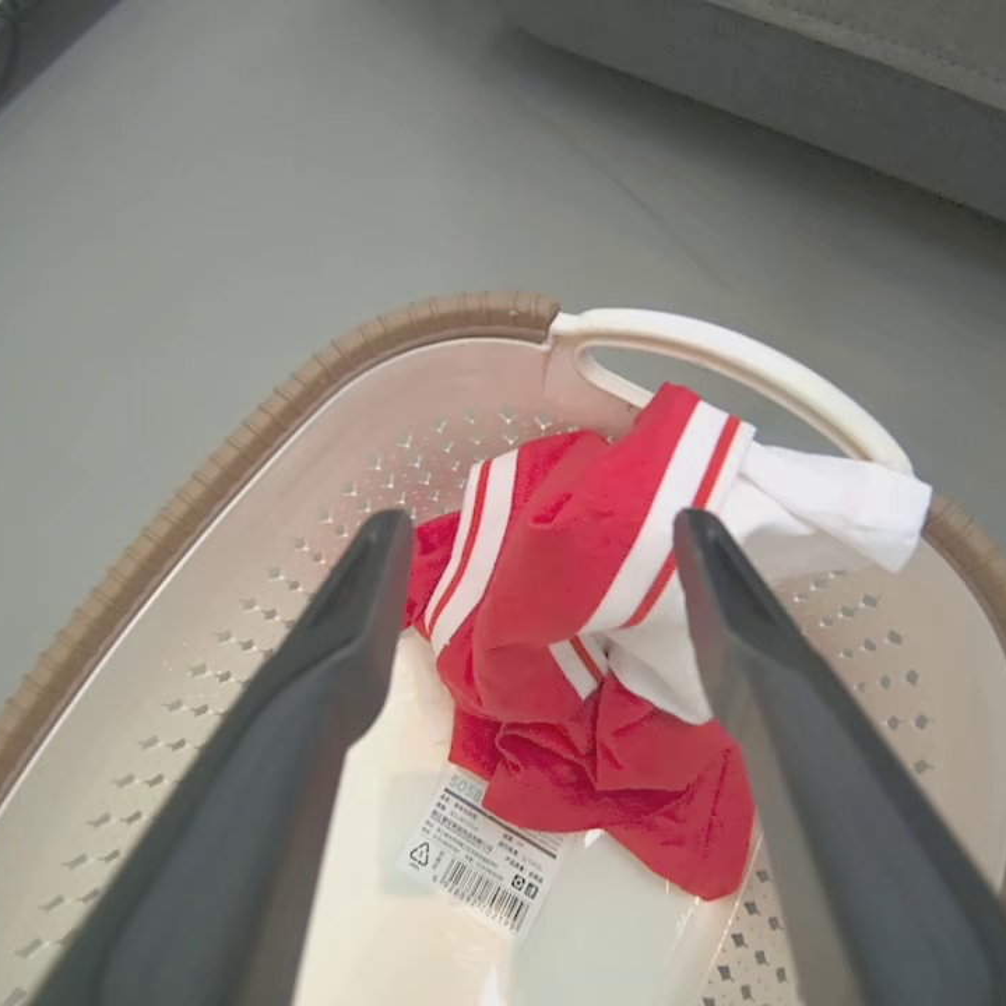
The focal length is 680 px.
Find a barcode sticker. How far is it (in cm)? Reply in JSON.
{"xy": [479, 857], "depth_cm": 28.4}
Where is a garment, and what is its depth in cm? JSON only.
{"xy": [547, 605], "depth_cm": 18.2}
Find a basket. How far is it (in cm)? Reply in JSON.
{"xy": [467, 375], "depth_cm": 22.0}
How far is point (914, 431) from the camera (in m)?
0.36
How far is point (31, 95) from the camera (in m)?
0.45
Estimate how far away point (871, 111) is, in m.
0.32
